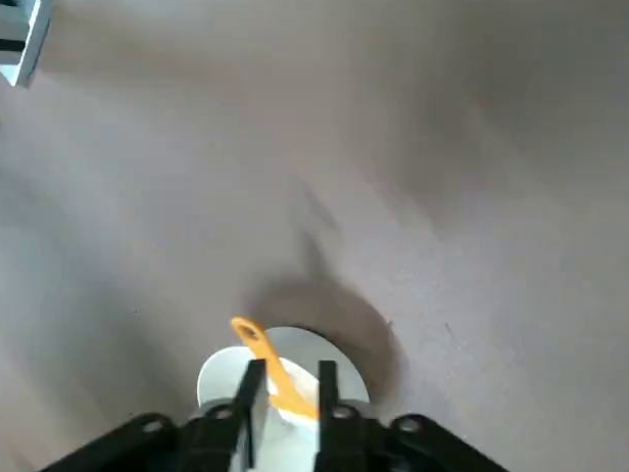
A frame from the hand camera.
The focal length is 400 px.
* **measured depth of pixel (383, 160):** 20.3 centimetres.
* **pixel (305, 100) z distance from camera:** 21.1 centimetres.
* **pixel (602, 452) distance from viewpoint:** 19.9 centimetres.
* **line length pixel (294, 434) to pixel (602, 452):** 17.0 centimetres.
